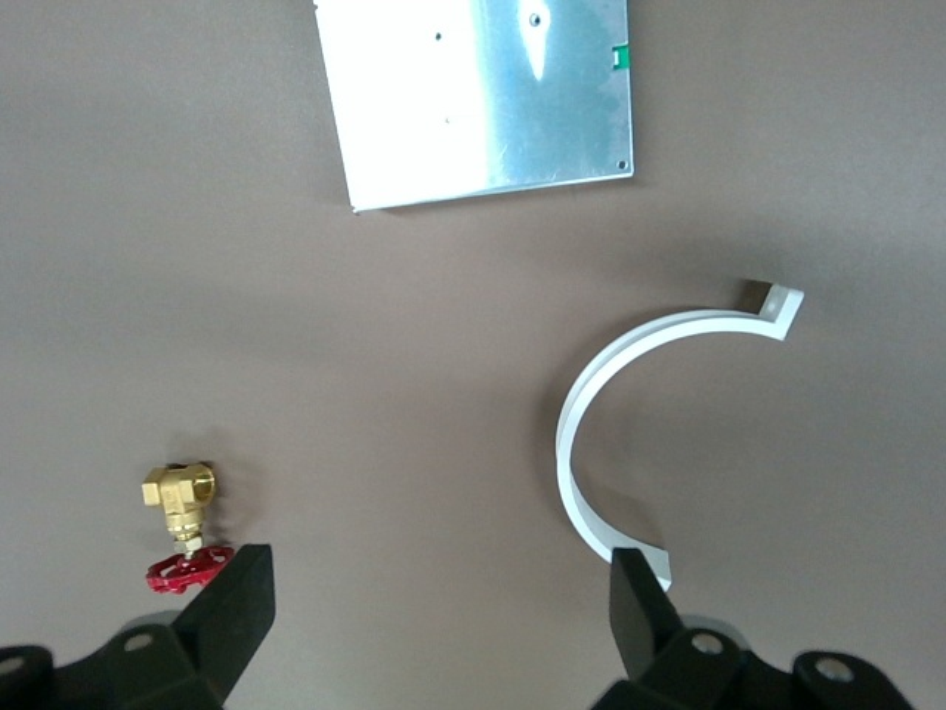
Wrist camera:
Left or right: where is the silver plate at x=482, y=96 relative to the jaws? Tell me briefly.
Looks like right.
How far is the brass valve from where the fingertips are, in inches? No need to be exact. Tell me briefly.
About 10 in from the brass valve.
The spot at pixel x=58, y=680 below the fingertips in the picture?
Yes.
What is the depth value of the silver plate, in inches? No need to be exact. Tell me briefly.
About 10 in.
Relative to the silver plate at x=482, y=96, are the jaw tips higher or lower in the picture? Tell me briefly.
In the picture, the jaw tips appear lower than the silver plate at x=482, y=96.
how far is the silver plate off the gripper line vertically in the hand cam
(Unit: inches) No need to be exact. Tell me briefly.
7 in up relative to the gripper axis.
